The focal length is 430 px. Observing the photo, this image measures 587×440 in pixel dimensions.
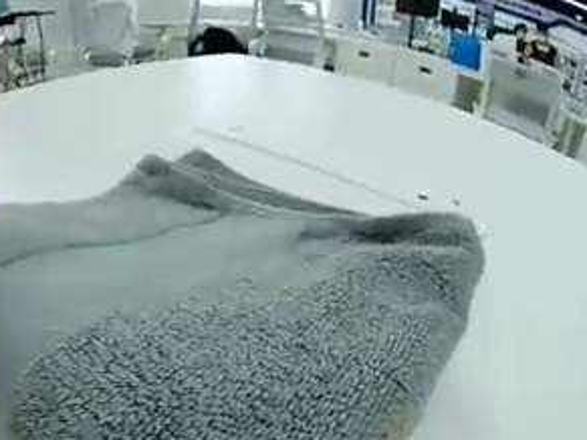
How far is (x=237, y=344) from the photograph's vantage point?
10.4cm

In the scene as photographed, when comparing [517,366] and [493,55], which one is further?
[493,55]

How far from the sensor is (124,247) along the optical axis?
14.5 centimetres

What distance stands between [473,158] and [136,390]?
0.500 meters

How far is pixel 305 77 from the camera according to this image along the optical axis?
0.816 metres

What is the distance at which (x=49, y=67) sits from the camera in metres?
2.662

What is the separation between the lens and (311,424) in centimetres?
8.7

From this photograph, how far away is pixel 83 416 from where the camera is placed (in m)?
0.078

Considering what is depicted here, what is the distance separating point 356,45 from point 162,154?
2.561 m

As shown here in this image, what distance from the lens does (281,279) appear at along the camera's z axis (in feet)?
0.443

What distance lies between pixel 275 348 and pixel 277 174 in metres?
0.239

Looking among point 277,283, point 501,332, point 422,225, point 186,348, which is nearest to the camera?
point 186,348

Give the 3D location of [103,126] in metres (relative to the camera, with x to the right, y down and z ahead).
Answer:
(-0.192, -0.106, 0.411)

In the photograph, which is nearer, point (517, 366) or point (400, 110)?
point (517, 366)

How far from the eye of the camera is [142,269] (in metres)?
0.133

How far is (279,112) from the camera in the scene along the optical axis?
52.2 centimetres

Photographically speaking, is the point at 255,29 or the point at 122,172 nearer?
the point at 122,172

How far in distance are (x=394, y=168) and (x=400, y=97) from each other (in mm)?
446

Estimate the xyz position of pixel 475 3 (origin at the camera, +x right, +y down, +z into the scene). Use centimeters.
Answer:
(261.9, -303.0, 494.3)

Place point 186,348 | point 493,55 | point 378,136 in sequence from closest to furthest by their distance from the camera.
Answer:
point 186,348 < point 378,136 < point 493,55

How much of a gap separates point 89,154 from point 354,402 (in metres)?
0.322

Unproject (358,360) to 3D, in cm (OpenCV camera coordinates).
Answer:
(1.8, 3.5, 10.5)

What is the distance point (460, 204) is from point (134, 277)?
29.7 centimetres
